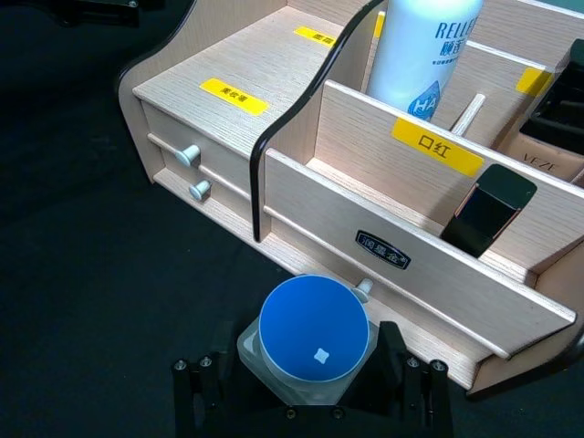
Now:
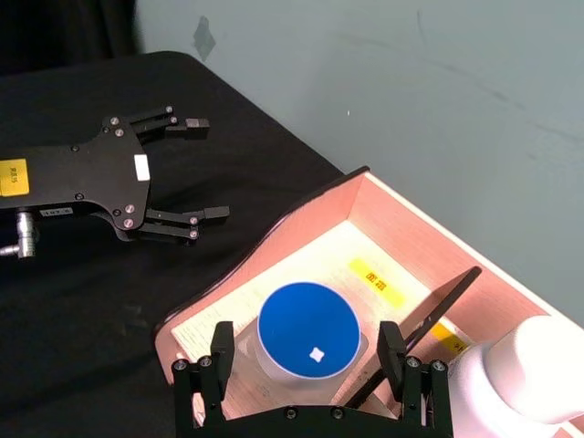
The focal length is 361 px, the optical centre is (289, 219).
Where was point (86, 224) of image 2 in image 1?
[32, 88]
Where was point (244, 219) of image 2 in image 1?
hidden
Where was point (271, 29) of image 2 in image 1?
out of view
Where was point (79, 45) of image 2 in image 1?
out of view
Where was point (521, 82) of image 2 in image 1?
out of view
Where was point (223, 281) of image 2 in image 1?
[171, 37]
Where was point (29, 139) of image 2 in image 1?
out of view
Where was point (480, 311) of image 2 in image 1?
hidden
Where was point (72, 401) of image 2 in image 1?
[61, 208]
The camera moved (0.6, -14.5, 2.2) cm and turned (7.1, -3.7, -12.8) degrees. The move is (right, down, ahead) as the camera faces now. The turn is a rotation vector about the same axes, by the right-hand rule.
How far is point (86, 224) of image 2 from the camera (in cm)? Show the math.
Match in image 1: (32, 88)
Lens distortion: small
Corrected for the turn = (32, 88) rotated by (-7.1, 3.7, 12.8) degrees = (103, 94)
Parallax in y = 94 − 224 = -130 px
Pixels from centre = 94 − 219 = -125 px
Depth = (focal length × move down − pixels from centre × move ahead) ÷ parallax = (361 × (-14.5) − (-125) × 2.2) ÷ (-130) = (-5234.5 − (-275)) ÷ (-130) = -4959.5 ÷ (-130) = 38.1 cm
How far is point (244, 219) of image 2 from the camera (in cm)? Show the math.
Match in image 1: hidden, so can't triangulate
Depth by eye ≈ 41.4 cm
